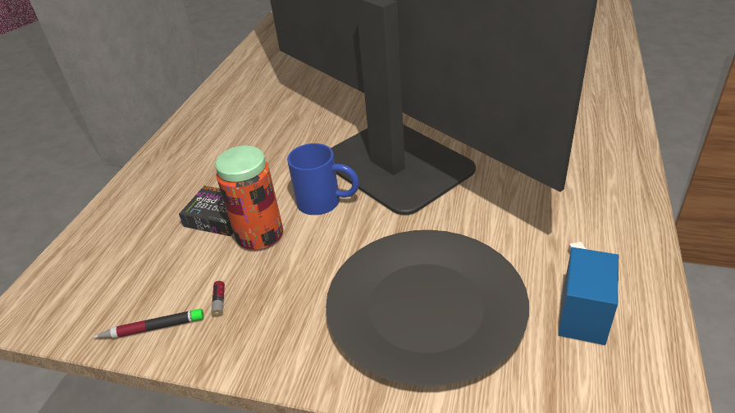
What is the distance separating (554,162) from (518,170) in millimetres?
59

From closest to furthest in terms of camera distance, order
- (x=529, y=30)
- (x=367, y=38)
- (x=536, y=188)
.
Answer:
(x=529, y=30) < (x=367, y=38) < (x=536, y=188)

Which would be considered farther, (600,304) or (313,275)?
(313,275)

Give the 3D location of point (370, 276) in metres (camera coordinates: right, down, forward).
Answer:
(0.004, 0.091, 0.758)

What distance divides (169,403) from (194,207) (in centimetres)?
74.3

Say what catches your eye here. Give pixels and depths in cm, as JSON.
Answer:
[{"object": "battery", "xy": [217, 298], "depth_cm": 74.2}, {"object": "plate", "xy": [427, 307], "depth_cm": 71.6}, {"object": "jar", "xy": [249, 197], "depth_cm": 75.9}, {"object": "block", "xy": [589, 296], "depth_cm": 62.2}]

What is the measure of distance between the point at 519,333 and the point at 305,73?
0.775m

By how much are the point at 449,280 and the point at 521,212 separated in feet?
0.570

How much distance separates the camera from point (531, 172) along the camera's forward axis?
718 millimetres

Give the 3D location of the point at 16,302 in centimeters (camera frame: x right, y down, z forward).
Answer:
(-47.3, 13.0, 78.4)

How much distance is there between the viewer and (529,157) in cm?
70.9

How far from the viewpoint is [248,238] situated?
0.804m

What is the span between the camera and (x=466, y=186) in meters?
0.898

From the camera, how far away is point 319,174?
82.8 centimetres

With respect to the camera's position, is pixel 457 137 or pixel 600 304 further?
pixel 457 137

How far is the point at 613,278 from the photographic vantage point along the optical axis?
639mm

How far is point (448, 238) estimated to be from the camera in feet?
2.592

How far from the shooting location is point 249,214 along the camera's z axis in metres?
0.776
